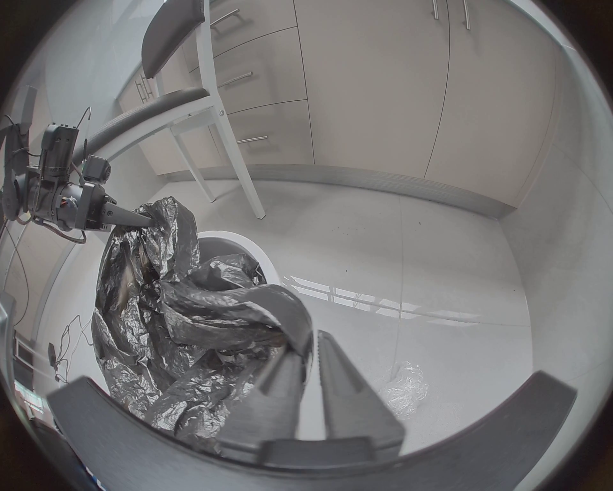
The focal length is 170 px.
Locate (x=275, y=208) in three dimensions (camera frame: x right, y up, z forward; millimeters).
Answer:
(-116, 142, 612)

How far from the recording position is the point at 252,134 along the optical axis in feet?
1.744

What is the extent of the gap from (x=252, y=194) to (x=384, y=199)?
47.0 centimetres

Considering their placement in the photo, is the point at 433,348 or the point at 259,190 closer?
the point at 433,348

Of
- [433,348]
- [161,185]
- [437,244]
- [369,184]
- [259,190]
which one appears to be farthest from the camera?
[161,185]

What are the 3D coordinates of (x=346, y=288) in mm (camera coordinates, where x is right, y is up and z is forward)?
(97, -103, 386)

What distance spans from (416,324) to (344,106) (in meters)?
0.590

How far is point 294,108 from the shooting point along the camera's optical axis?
422 mm

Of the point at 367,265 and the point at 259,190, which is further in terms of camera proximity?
the point at 259,190

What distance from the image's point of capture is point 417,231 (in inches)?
18.18

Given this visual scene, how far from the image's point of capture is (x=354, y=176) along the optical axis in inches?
23.59

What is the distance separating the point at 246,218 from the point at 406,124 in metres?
0.605

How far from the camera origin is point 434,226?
466 mm

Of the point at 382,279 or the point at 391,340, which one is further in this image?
the point at 382,279

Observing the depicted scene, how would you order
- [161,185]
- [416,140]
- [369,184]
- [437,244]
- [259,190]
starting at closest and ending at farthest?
[416,140] < [437,244] < [369,184] < [259,190] < [161,185]

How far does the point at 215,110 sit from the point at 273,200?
0.389 m

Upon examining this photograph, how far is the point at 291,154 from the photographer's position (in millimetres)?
558

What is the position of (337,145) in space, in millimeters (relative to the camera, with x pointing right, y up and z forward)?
(101, 322, 480)

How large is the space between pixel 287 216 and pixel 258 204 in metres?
0.109

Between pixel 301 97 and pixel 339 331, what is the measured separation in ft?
2.070

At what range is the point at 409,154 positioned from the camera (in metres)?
0.414

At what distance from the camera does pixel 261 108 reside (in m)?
0.443

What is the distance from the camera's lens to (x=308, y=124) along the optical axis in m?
0.453
